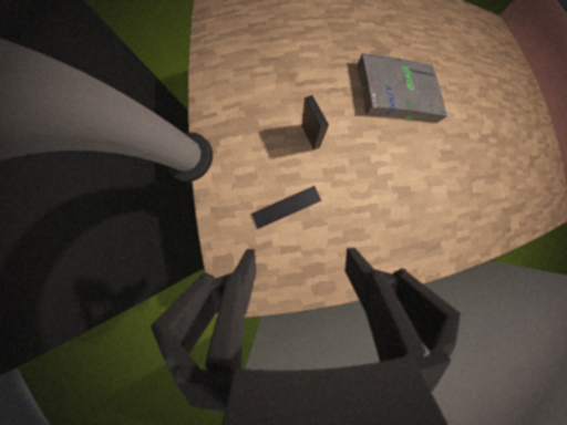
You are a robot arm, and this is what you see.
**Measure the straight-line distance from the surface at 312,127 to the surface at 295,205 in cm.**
13.0

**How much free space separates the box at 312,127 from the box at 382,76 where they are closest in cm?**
11.0

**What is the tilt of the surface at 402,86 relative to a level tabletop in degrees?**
0

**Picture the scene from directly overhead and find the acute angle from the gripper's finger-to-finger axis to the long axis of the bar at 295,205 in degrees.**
23

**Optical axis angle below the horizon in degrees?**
87

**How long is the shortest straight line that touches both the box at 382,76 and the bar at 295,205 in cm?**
16.8

